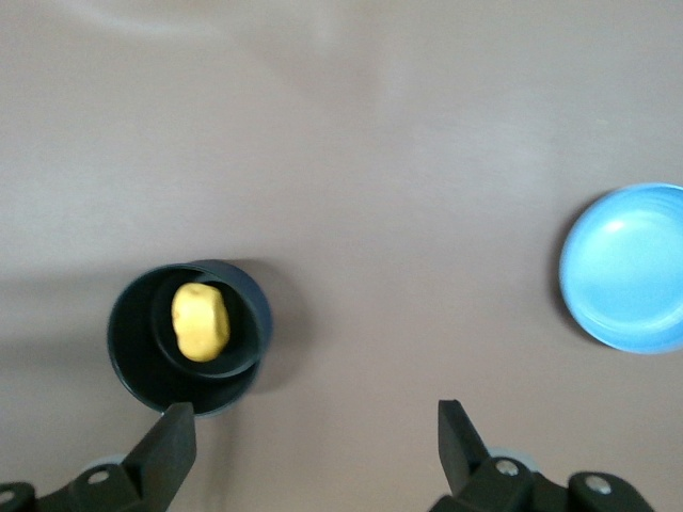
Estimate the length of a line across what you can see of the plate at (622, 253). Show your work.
Physical size ≈ 19.1 cm
Edge pixels: (621, 189), (621, 349)
Size in pixels = 349 − 189 = 160 px
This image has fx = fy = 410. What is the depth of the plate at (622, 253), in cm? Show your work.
Distance from the camera = focal length × physical size / size in pixels = 410 × 19.1 / 160 = 48.9 cm
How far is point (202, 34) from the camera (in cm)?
48.1
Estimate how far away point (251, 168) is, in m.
0.498
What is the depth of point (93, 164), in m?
0.503
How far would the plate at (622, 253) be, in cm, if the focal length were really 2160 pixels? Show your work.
Distance from the camera = focal length × physical size / size in pixels = 2160 × 19.1 / 160 = 257.9 cm
